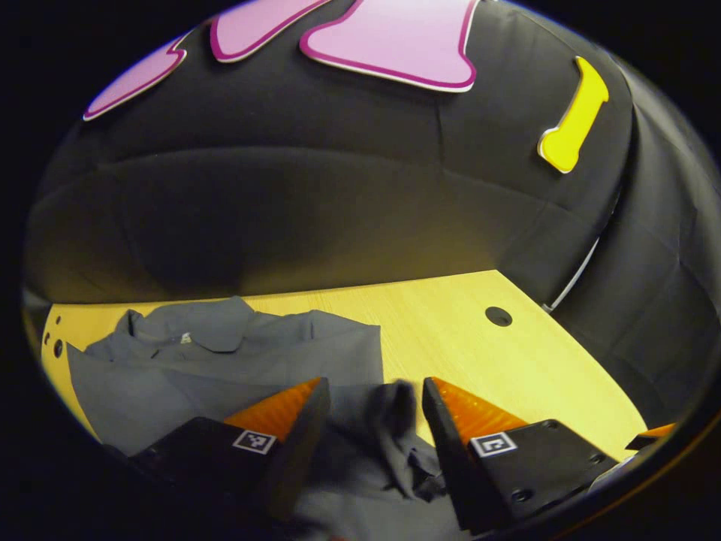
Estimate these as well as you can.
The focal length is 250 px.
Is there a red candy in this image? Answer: nope
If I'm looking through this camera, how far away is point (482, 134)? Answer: roughly 18.9 cm
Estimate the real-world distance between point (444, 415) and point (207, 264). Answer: roughly 27.2 cm
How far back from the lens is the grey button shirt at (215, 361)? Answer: roughly 21.4 cm
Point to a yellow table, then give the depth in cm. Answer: (500, 368), 27.0 cm
